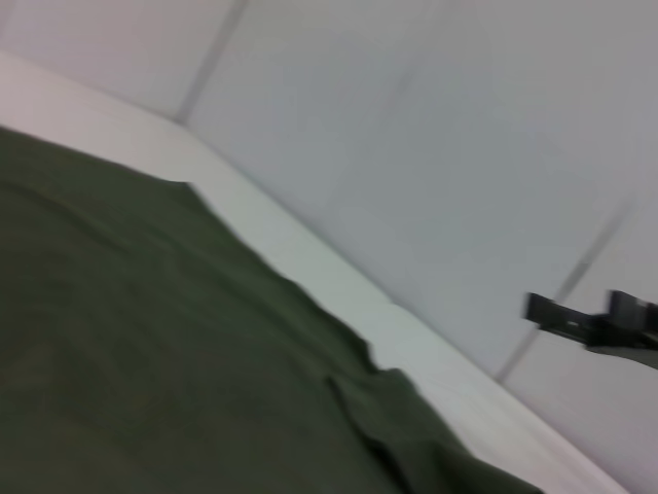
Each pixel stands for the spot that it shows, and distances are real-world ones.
Question: Distance, the spot at (251, 281) to the spot at (578, 216)?
Answer: 483 mm

Question: Find out if the spot at (157, 312) is farther than 200 mm from the camera
Reply YES or NO.
Answer: YES

Question: The spot at (227, 367) or the spot at (95, 33): which one is nearer the camera?
Answer: The spot at (227, 367)

